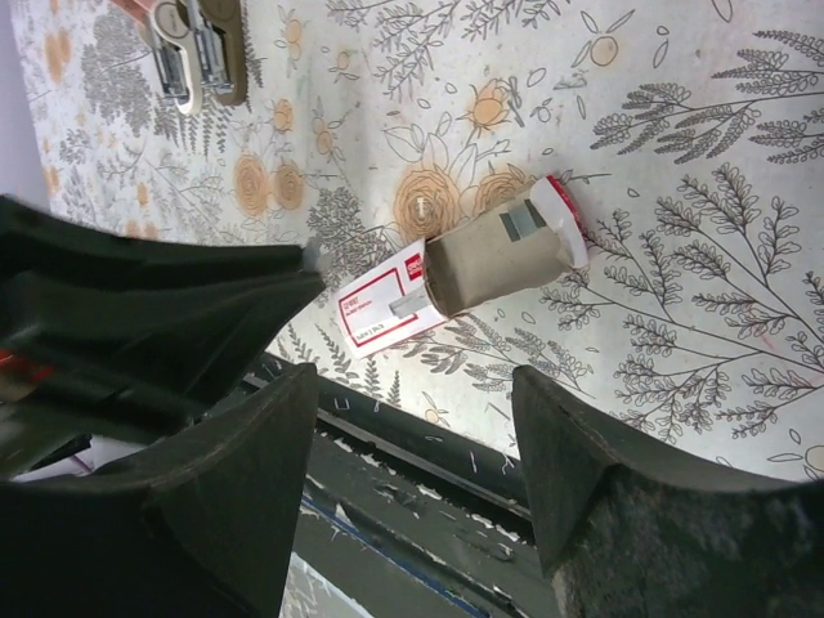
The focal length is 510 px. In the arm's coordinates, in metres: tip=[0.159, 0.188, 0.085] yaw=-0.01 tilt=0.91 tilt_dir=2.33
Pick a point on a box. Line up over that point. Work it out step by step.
Box: pixel (519, 245)
Spot straight below the gripper: (545, 320)
Offset right in the image ~ -0.009 m
Offset up in the image ~ 0.031 m
Image right, in the arm's axes = (cos(yaw), sin(yaw)) = (cos(-0.01), sin(-0.01)) = (1.000, -0.010)
Image up, in the arm's axes = (-sin(yaw), cos(yaw)) = (0.010, 1.000)
Move = offset right * image right + offset up * image up = -0.009 * (1.000, -0.010) + 0.031 * (0.010, 1.000) = (-0.009, 0.031) m
Goal = tip + move = (0.159, 0.188) + (-0.009, 0.031) = (0.150, 0.219) m
Length of the move = sqrt((-0.009)**2 + 0.031**2) = 0.032 m
Lined up already (within 0.02 m)? 0.032 >= 0.02, so no
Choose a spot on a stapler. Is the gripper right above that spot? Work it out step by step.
Stapler: pixel (215, 19)
Spot straight below the gripper: (545, 320)
Offset right in the image ~ -0.204 m
Offset up in the image ~ 0.143 m
Image right, in the arm's axes = (cos(yaw), sin(yaw)) = (cos(-0.01), sin(-0.01)) = (1.000, -0.010)
Image up, in the arm's axes = (-sin(yaw), cos(yaw)) = (0.010, 1.000)
Move = offset right * image right + offset up * image up = -0.204 * (1.000, -0.010) + 0.143 * (0.010, 1.000) = (-0.203, 0.145) m
Goal = tip + move = (0.159, 0.188) + (-0.203, 0.145) = (-0.044, 0.333) m
Length of the move = sqrt((-0.203)**2 + 0.145**2) = 0.249 m
Lined up (within 0.02 m)? 0.249 >= 0.02, so no
